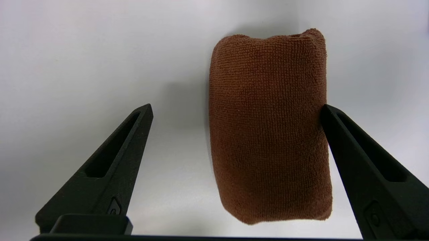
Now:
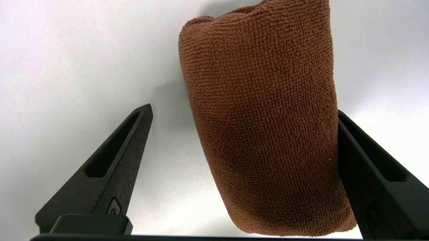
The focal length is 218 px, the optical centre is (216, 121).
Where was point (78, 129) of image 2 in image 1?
[69, 109]
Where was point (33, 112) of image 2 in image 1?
[27, 87]
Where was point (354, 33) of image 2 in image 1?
hidden
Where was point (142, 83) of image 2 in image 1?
[139, 76]
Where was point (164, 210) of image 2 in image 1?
[135, 201]
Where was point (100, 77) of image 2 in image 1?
[101, 65]
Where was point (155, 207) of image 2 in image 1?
hidden
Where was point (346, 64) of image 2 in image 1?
hidden
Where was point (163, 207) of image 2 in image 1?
[135, 198]
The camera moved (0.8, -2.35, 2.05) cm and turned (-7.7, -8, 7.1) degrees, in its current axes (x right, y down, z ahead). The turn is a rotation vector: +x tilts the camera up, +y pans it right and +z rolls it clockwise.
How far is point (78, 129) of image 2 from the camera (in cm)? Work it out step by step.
Same point in image 1: (69, 109)
Lens distortion: small
Corrected for the turn = (69, 109) rotated by (7.7, 8, -7.1) degrees = (106, 97)
Shift in y = 97 - 129 = -32 px
Pixels from centre = 97 - 121 = -24 px
Depth = (focal length * move down - pixels from centre * move ahead) / shift = (218 * (-2.35) - (-24) * 2.05) / (-32) = (-512.3 - (-49.2)) / (-32) = -463.1 / (-32) = 14.5 cm
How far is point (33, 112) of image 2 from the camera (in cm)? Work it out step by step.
Same point in image 1: (27, 87)
Lens distortion: small
Corrected for the turn = (27, 87) rotated by (7.7, 8, -7.1) degrees = (67, 82)
Shift in x = 67 - 33 = 34 px
Pixels from centre = 67 - 216 = -149 px
Depth = (focal length * move right - pixels from centre * move ahead) / shift = (218 * 0.8 - (-149) * 2.05) / 34 = (174.4 - (-305.45)) / 34 = 479.85 / 34 = 14.1 cm
